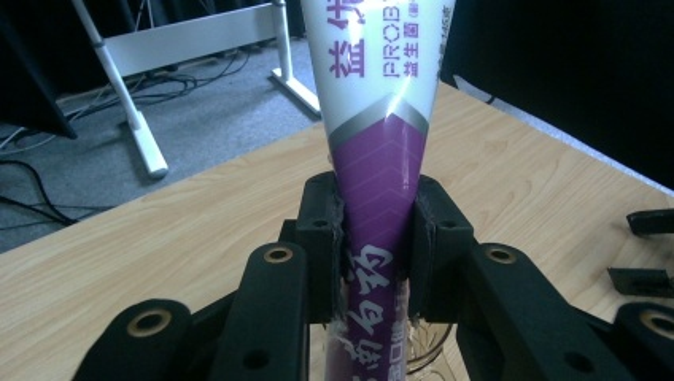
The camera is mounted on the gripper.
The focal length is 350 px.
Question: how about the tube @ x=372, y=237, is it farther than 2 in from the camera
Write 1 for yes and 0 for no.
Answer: 1

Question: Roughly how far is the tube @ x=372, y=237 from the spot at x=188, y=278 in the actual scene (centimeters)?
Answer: 28.0

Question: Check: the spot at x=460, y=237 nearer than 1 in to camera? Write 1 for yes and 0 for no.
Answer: 0

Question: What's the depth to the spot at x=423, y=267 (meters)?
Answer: 0.081

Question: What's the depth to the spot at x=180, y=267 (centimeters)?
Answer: 32.6

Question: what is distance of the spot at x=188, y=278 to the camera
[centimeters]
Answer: 31.7

